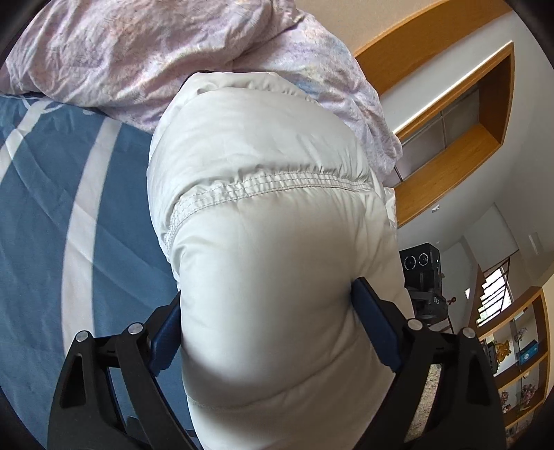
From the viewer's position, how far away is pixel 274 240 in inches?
3.51

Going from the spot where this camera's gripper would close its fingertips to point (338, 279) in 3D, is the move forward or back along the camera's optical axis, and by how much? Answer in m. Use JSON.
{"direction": "back", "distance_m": 0.028}

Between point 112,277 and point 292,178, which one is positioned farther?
point 112,277

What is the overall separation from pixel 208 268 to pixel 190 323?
27 mm

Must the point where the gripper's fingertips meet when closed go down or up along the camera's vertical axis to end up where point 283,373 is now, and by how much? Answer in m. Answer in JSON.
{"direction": "down", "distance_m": 0.031}

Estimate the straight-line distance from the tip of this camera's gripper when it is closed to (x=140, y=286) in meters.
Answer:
0.122

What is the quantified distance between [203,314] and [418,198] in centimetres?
170.3

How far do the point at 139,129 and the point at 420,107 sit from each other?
0.823 m

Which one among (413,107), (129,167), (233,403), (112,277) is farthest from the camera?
(413,107)

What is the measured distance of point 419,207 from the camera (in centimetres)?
133.9

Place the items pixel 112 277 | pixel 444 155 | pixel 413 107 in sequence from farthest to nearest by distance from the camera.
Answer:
pixel 444 155 > pixel 413 107 > pixel 112 277

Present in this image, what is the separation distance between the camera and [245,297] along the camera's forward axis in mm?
81

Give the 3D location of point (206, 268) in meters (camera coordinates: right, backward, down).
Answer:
(-0.029, -0.084, 0.018)

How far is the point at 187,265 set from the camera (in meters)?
0.088

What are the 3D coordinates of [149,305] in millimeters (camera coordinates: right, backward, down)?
(-109, -150, 69)

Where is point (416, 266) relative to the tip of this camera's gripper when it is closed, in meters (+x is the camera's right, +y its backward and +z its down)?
(0.214, -0.140, 0.028)

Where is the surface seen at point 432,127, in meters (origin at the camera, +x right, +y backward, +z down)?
(1.042, -1.027, -0.647)

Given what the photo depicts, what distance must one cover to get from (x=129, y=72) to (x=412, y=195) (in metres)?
1.733

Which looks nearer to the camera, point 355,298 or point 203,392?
point 203,392

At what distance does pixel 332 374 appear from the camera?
8.8cm

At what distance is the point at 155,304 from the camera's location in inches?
6.11

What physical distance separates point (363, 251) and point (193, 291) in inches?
3.73

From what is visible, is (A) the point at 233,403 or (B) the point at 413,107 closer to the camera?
(A) the point at 233,403

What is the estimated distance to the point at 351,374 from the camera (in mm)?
90

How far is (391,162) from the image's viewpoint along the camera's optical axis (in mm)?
603

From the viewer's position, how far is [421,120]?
1.912 feet

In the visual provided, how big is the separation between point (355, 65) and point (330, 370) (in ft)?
1.543
